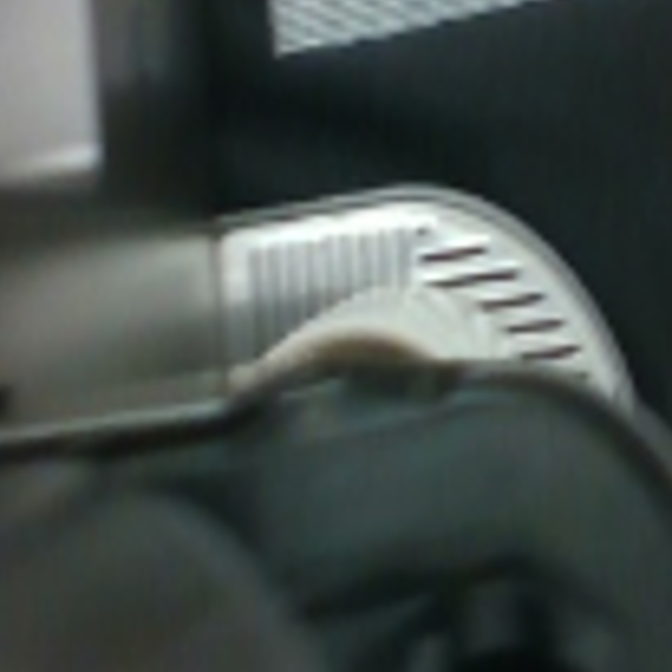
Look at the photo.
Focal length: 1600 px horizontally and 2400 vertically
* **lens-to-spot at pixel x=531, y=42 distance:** 50.0 cm
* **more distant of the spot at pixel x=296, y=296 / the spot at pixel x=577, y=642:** The spot at pixel x=296, y=296
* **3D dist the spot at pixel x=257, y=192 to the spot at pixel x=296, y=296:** 3.1 cm
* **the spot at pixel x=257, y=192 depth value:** 51.0 cm
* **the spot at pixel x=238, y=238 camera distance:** 49.5 cm
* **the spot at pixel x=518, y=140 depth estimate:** 50.1 cm
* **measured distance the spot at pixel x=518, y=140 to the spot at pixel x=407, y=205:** 4.1 cm
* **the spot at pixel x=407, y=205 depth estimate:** 48.7 cm
